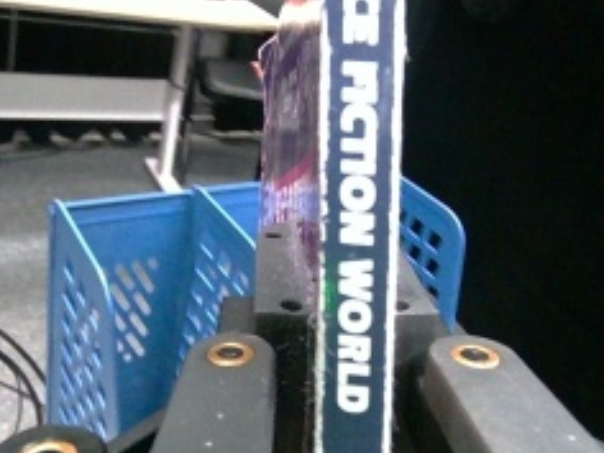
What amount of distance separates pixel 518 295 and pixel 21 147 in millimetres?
1817

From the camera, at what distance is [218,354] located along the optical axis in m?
0.075

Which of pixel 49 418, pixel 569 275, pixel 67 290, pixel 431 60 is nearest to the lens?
pixel 67 290

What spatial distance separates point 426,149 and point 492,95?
0.245 m

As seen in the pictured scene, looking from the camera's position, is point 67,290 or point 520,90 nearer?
point 67,290

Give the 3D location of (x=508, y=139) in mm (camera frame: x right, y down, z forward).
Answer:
(479, -203, 1325)

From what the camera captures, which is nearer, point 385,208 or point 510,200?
point 385,208

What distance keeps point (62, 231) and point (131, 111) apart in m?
1.707

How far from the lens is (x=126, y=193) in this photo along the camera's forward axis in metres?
1.999

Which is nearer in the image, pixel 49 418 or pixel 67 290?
pixel 67 290

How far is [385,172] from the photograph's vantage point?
6.2cm

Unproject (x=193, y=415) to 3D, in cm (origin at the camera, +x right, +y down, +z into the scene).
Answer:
(-1.2, 2.1, 6.1)

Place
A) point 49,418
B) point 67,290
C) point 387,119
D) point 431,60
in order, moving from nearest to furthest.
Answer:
point 387,119, point 67,290, point 49,418, point 431,60

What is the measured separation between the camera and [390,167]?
0.062 meters

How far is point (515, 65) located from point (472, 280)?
53.8 cm

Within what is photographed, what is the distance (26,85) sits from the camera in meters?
1.664

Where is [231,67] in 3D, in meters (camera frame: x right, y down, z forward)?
(-0.252, -0.566, 1.978)

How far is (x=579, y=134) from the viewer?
1180mm

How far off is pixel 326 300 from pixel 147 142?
8.009ft

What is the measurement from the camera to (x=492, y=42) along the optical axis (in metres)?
1.323

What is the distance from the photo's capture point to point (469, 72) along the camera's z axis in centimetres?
138.8

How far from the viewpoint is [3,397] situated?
1.175 meters

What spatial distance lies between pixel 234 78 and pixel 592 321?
4.323 ft
